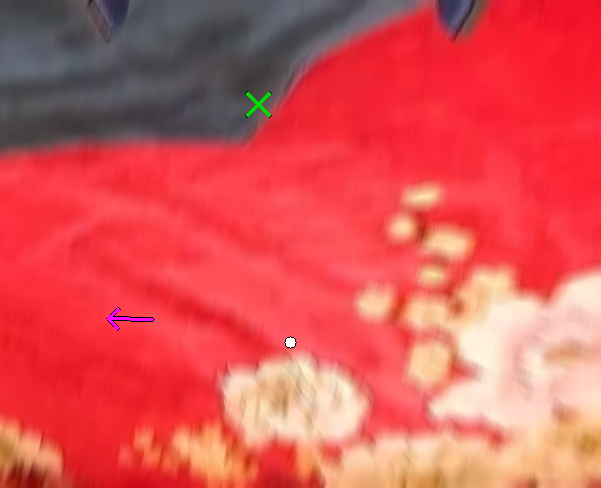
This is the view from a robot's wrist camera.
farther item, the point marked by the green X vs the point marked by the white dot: the point marked by the white dot
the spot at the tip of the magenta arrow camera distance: 0.340 m
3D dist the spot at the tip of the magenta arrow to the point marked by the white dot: 0.115 m
